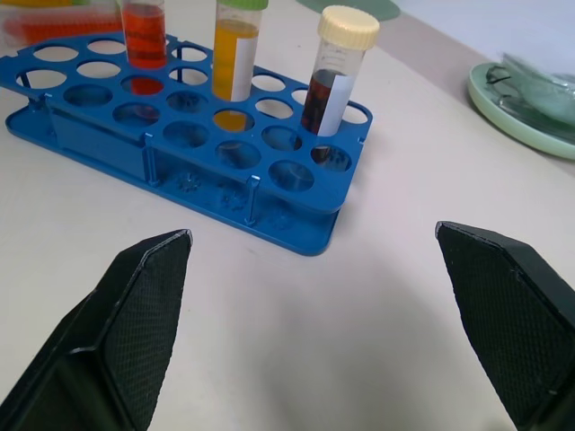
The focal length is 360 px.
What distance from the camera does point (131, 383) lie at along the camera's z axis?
64 mm

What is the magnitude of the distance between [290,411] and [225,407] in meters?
0.03

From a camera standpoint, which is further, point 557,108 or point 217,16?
point 557,108

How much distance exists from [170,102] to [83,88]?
5.6 centimetres

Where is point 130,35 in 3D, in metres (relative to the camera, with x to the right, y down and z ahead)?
(-0.109, -0.126, 0.247)

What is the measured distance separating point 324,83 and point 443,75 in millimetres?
344

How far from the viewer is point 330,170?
236 millimetres

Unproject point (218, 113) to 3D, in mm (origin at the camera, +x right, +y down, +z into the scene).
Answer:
(-46, -71, 248)

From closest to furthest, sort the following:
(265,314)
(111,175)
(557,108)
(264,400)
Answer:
1. (264,400)
2. (265,314)
3. (111,175)
4. (557,108)

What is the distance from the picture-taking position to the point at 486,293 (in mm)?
78

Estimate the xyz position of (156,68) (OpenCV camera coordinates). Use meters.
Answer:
(-0.096, -0.109, 0.264)

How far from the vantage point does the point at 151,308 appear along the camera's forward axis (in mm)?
72

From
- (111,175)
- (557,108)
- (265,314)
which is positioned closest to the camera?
(265,314)

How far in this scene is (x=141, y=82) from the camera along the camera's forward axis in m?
0.26

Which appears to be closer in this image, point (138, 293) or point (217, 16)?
point (138, 293)

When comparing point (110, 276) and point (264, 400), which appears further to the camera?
point (264, 400)

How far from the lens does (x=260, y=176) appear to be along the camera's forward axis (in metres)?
0.21

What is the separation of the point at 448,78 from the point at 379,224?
33.1 centimetres

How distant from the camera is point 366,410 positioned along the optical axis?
0.560ft

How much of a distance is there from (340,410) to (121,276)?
0.14m

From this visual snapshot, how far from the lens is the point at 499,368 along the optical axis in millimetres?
73

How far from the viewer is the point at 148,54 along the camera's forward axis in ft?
0.84

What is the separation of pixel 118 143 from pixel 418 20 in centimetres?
62.2
